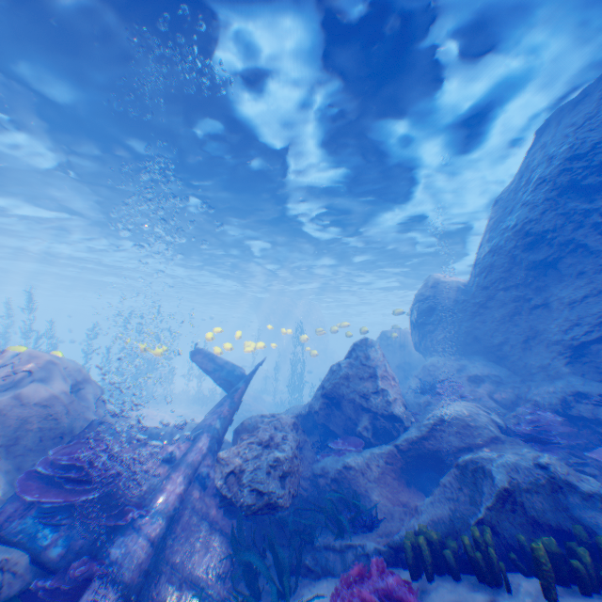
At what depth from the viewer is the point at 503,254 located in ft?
34.3

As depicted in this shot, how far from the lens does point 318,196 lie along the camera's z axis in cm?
1588

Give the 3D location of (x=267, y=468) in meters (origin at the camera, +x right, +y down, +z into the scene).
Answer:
(-0.70, 3.52, 6.30)

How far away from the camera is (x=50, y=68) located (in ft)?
30.7

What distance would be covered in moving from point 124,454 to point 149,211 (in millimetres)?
15823

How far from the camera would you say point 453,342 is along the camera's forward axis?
12414 mm

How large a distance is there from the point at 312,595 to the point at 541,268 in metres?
10.8

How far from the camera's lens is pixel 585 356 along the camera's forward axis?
8.33 metres

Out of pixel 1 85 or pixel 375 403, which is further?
pixel 1 85

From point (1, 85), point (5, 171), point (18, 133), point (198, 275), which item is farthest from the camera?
point (198, 275)

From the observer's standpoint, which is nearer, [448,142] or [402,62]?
[402,62]

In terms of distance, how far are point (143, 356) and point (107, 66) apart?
31.7m

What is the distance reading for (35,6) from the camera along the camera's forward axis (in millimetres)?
7637

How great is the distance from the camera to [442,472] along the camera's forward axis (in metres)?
7.98

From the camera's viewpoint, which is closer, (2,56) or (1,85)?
(2,56)

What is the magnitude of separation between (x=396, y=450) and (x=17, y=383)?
993 cm

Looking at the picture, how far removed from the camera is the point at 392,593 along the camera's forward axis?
4230 mm

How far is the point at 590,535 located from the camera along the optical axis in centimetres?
475

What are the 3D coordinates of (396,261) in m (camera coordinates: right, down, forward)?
(8.13, -3.32, 25.62)

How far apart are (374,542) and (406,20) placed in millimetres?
11992

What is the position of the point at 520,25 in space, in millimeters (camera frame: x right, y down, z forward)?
(5444, -6820, 7461)

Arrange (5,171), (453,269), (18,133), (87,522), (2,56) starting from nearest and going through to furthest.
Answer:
1. (87,522)
2. (2,56)
3. (18,133)
4. (5,171)
5. (453,269)

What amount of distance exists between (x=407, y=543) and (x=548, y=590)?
71.4 inches
